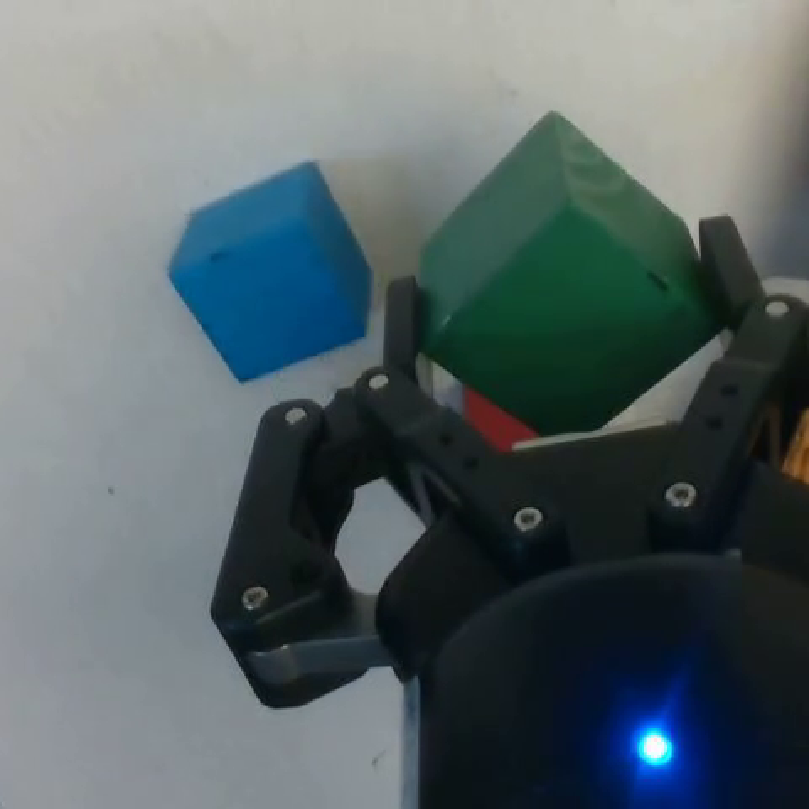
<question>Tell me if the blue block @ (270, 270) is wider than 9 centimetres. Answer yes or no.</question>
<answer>No</answer>
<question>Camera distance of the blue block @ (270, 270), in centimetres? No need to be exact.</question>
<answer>33</answer>
